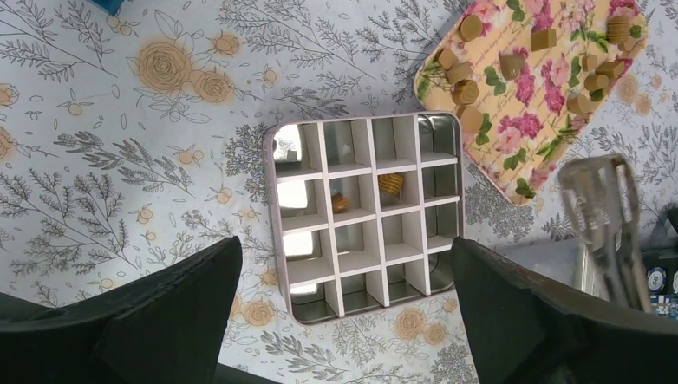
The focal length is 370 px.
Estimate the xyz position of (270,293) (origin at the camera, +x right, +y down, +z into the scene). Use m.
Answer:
(-0.068, 0.102, 0.375)

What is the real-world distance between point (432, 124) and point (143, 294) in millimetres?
345

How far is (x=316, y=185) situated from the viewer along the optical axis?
355 millimetres

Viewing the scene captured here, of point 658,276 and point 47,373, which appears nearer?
point 47,373

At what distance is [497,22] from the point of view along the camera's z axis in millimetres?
408

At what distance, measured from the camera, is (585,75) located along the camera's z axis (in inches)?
18.00

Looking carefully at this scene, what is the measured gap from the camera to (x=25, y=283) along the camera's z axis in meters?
0.311

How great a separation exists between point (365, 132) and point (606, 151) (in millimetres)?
373

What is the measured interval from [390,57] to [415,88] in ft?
0.135

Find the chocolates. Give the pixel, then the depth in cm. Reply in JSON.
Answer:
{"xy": [512, 64], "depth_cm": 40.9}

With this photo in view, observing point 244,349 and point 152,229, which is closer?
point 152,229

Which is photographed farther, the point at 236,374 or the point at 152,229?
the point at 236,374

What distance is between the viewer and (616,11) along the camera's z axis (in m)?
0.458

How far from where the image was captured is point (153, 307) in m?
0.085

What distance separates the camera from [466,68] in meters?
0.381

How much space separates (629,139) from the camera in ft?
1.644

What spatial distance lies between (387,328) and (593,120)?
37.8 centimetres

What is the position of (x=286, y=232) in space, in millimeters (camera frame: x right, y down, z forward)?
(-44, 35, 319)
